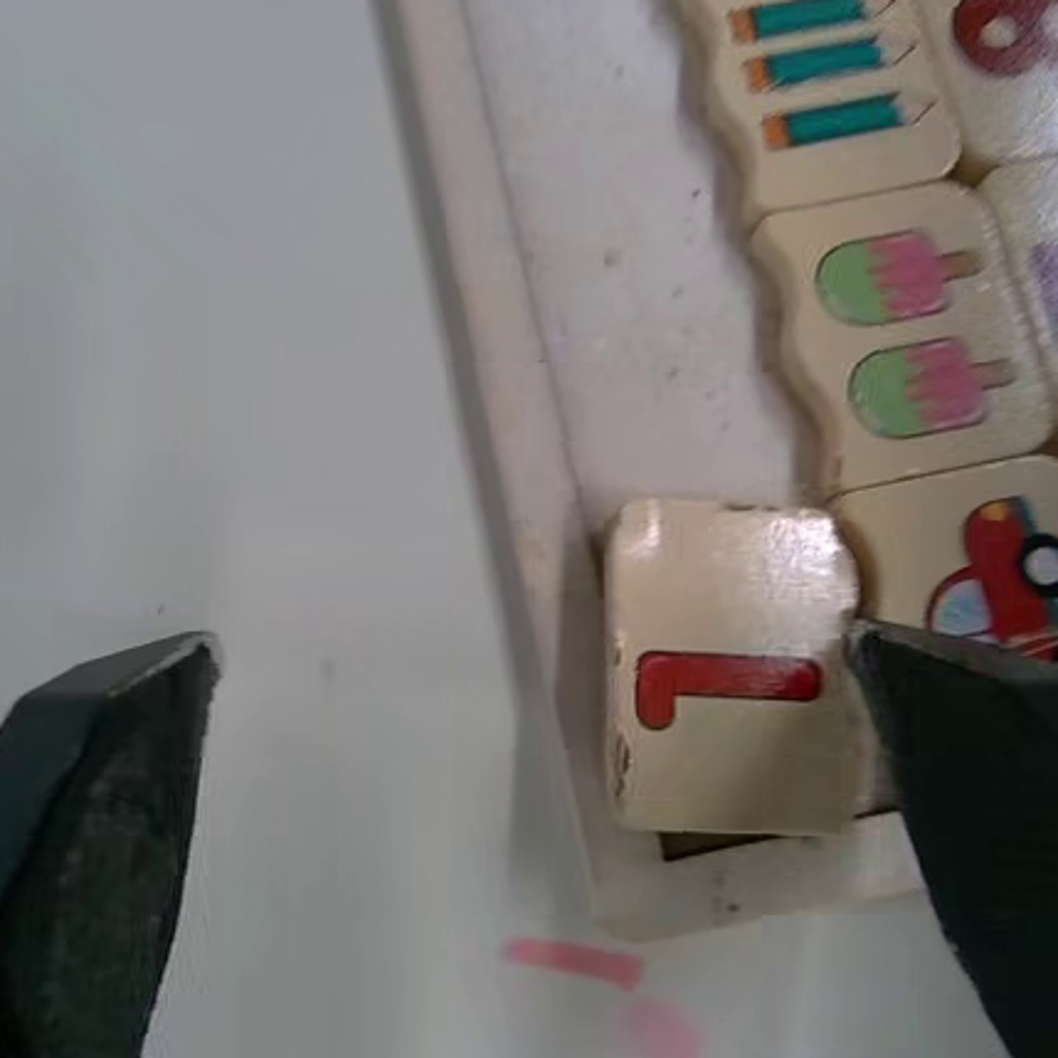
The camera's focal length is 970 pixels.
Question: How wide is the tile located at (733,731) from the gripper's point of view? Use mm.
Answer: 26

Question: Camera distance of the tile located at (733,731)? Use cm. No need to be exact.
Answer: 11

